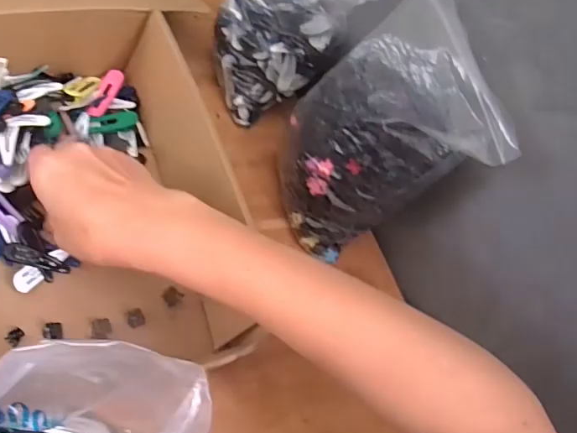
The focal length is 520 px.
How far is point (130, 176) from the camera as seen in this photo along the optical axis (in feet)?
0.906

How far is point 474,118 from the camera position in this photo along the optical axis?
320 mm

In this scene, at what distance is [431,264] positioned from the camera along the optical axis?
1.428 ft

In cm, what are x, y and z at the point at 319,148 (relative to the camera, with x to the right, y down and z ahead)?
(2.4, -5.1, 38.6)

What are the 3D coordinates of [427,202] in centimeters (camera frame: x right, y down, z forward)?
(12.0, -1.3, 43.3)

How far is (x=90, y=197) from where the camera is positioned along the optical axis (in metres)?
0.257

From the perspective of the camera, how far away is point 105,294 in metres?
0.328

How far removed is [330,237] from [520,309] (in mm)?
166

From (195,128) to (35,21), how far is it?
0.588ft

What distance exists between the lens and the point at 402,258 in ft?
1.536

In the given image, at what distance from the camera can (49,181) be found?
0.887 ft

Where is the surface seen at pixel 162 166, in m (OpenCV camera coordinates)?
(-0.097, -0.040, 0.394)

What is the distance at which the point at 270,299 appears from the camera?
244 mm

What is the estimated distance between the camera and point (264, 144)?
1.531 ft
